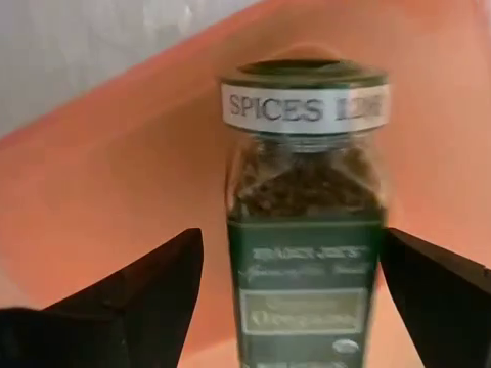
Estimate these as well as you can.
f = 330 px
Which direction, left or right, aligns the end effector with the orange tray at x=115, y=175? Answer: Left, that's it.
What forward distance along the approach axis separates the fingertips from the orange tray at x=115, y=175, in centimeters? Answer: 3.3 centimeters ahead.
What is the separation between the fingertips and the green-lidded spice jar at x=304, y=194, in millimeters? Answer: 29 millimeters.
